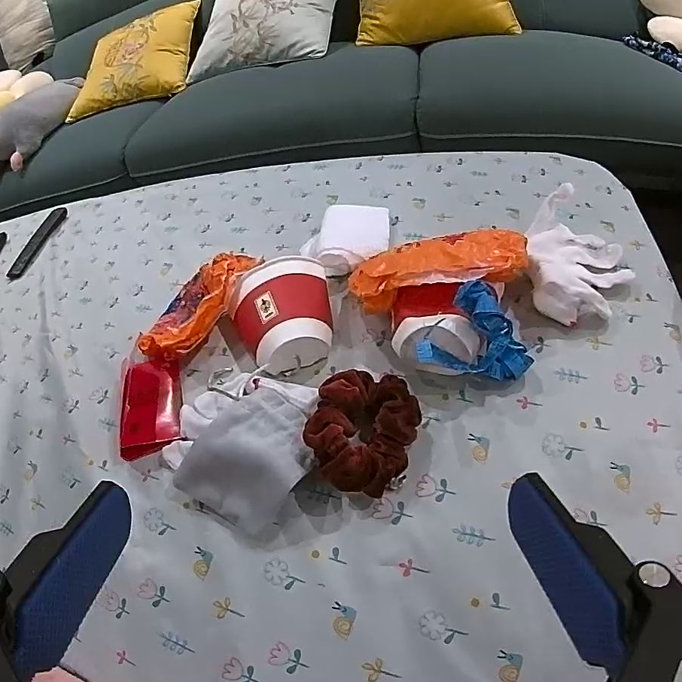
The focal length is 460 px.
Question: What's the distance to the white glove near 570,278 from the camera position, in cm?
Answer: Looks like 30.3 centimeters.

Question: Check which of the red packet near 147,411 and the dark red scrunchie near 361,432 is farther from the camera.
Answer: The red packet sits farther back.

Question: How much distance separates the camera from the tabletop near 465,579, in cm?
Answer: About 22.4 centimeters.

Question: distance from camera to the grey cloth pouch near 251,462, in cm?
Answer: Roughly 27.1 centimeters from the viewpoint.

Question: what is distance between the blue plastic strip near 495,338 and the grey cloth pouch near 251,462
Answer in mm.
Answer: Just about 173 millimeters.

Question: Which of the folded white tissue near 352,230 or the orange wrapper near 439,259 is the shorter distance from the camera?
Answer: the orange wrapper

